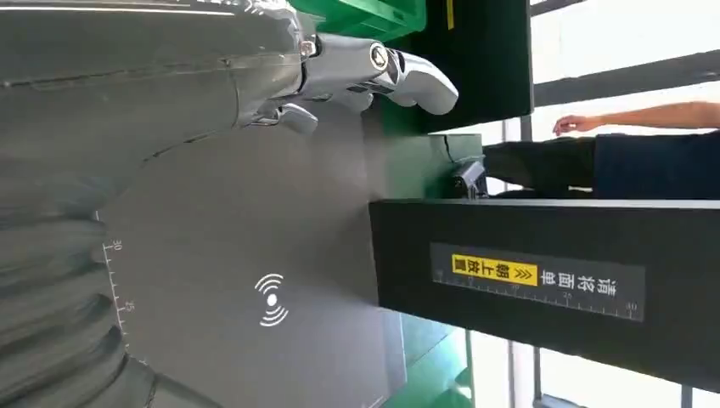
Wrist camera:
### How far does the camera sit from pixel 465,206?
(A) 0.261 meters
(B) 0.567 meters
(A) 0.261 meters

